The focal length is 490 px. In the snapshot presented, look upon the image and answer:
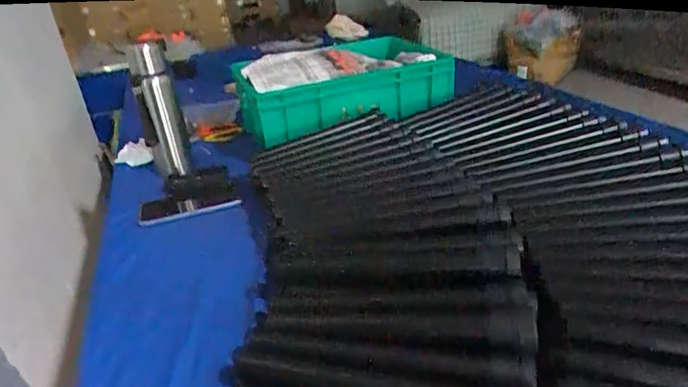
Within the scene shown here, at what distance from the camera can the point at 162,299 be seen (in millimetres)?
855

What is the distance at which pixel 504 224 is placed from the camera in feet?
1.713

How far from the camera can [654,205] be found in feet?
1.726

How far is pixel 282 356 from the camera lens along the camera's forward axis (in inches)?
17.75

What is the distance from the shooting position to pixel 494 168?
663mm

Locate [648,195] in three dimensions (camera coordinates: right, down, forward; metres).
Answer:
(0.334, 0.002, 0.542)

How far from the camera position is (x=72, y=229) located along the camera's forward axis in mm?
1466

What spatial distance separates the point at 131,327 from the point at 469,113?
680 millimetres

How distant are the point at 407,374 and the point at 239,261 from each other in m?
0.378

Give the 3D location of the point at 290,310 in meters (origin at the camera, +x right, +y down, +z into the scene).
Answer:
(-0.054, 0.118, 0.499)

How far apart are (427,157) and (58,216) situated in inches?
48.25

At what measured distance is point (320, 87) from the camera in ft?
2.647

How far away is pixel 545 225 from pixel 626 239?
7.6 cm

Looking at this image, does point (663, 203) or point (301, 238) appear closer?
point (663, 203)

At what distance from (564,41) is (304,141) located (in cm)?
201.9

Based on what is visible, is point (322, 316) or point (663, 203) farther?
point (663, 203)

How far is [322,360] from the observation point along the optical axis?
17.25 inches

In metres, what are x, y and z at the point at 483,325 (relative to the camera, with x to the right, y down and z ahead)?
(0.114, 0.108, 0.402)

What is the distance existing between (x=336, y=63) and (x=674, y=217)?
0.570m

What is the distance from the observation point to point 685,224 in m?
0.482

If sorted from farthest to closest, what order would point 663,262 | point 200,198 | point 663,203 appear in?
point 200,198
point 663,203
point 663,262

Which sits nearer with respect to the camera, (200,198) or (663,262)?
(663,262)

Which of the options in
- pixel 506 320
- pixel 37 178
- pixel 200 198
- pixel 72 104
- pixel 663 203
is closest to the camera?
pixel 506 320
